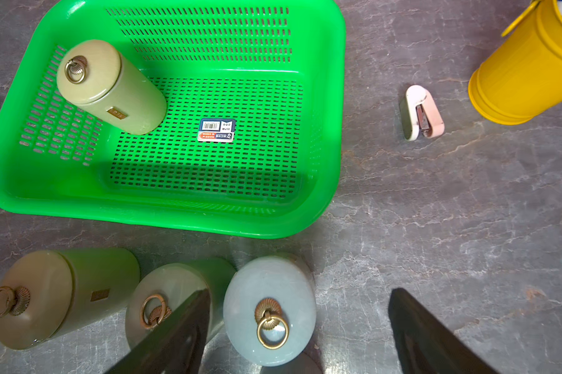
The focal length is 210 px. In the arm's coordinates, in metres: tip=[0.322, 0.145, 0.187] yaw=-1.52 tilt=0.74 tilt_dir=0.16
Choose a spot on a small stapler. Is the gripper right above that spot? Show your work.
Small stapler: pixel (419, 113)
Spot straight below the gripper: (307, 276)
Offset right in the image ≈ 0.144 m
Offset up in the image ≈ 0.180 m
Image right, in the arm's axes = (cos(yaw), sin(yaw)) = (cos(-1.52), sin(-1.52)) = (0.051, -0.999)
Image up, in the arm's axes = (-sin(yaw), cos(yaw)) = (0.999, 0.051)
Move = offset right · image right + offset up · image up = 0.144 · (0.051, -0.999) + 0.180 · (0.999, 0.051) = (0.187, -0.135) m
Goal = tip + move = (0.322, 0.145) + (0.187, -0.135) = (0.509, 0.010) m
Length of the move = √(0.187² + (-0.135)²) = 0.231 m
Lined up (within 0.02 m)? 0.231 ≥ 0.02, so no
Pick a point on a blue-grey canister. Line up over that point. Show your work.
Blue-grey canister: pixel (269, 311)
Spot straight below the gripper: (307, 276)
Offset right in the image ≈ -0.031 m
Offset up in the image ≈ -0.024 m
Image right, in the arm's axes = (cos(yaw), sin(yaw)) = (cos(-1.52), sin(-1.52)) = (0.051, -0.999)
Image up, in the arm's axes = (-sin(yaw), cos(yaw)) = (0.999, 0.051)
Move = offset right · image right + offset up · image up = -0.031 · (0.051, -0.999) + (-0.024) · (0.999, 0.051) = (-0.026, 0.030) m
Goal = tip + move = (0.322, 0.145) + (-0.026, 0.030) = (0.296, 0.175) m
Length of the move = √((-0.026)² + 0.030²) = 0.040 m
Already lined up (within 0.02 m)? 0.040 ≥ 0.02, so no
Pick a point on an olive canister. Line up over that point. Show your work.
Olive canister: pixel (59, 298)
Spot straight below the gripper: (307, 276)
Offset right in the image ≈ -0.229 m
Offset up in the image ≈ -0.021 m
Image right, in the arm's axes = (cos(yaw), sin(yaw)) = (cos(-1.52), sin(-1.52)) = (0.051, -0.999)
Image up, in the arm's axes = (-sin(yaw), cos(yaw)) = (0.999, 0.051)
Move = offset right · image right + offset up · image up = -0.229 · (0.051, -0.999) + (-0.021) · (0.999, 0.051) = (-0.033, 0.228) m
Goal = tip + move = (0.322, 0.145) + (-0.033, 0.228) = (0.289, 0.373) m
Length of the move = √((-0.033)² + 0.228²) = 0.230 m
Already lined up (within 0.02 m)? 0.230 ≥ 0.02, so no
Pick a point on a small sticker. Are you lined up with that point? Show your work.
Small sticker: pixel (217, 130)
Spot straight below the gripper: (307, 276)
Offset right in the image ≈ -0.138 m
Offset up in the image ≈ 0.179 m
Image right, in the arm's axes = (cos(yaw), sin(yaw)) = (cos(-1.52), sin(-1.52)) = (0.051, -0.999)
Image up, in the arm's axes = (-sin(yaw), cos(yaw)) = (0.999, 0.051)
Move = offset right · image right + offset up · image up = -0.138 · (0.051, -0.999) + 0.179 · (0.999, 0.051) = (0.172, 0.147) m
Goal = tip + move = (0.322, 0.145) + (0.172, 0.147) = (0.494, 0.292) m
Length of the move = √(0.172² + 0.147²) = 0.226 m
Lined up (within 0.02 m)? 0.226 ≥ 0.02, so no
